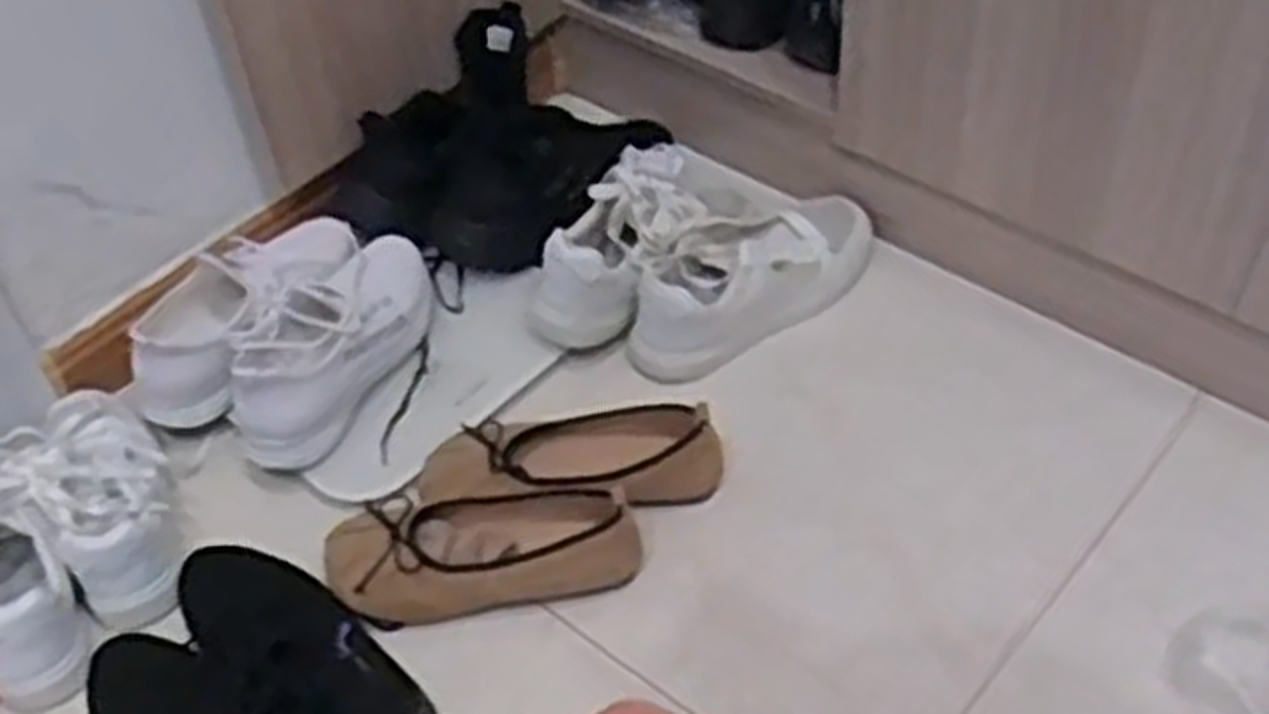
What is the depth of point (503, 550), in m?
0.989
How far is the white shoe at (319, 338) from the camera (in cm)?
114.0
